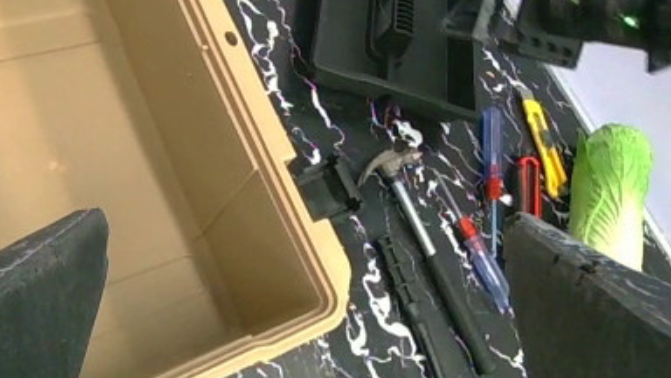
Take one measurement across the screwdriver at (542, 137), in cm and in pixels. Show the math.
True size ≈ 14.6 cm
Endpoints: (527, 87), (560, 194)
Size in the image = √((560 − 527)² + (194 − 87)²) = 112 px
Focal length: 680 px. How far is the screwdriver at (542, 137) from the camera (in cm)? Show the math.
Depth = focal length × true size ÷ size in the image = 680 × 14.6 ÷ 112 = 88.6 cm
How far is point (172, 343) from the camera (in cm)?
56.9
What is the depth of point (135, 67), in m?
0.65
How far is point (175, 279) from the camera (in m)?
0.59
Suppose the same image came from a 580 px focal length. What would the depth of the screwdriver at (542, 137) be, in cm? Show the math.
Depth = focal length × true size ÷ size in the image = 580 × 14.6 ÷ 112 = 75.6 cm
